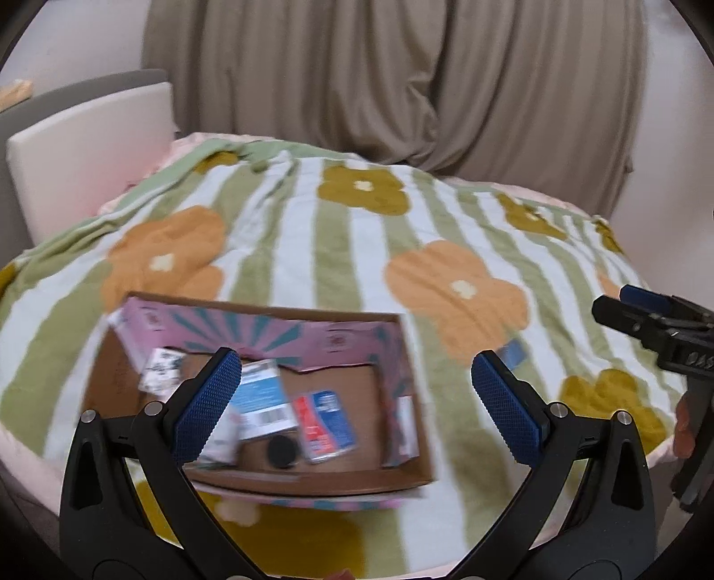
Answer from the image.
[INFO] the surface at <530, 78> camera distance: 73.9 centimetres
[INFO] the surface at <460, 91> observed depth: 75.1 centimetres
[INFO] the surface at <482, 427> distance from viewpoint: 28.3 centimetres
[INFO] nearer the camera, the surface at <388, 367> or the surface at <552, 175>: the surface at <388, 367>
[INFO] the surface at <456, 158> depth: 92.9 centimetres
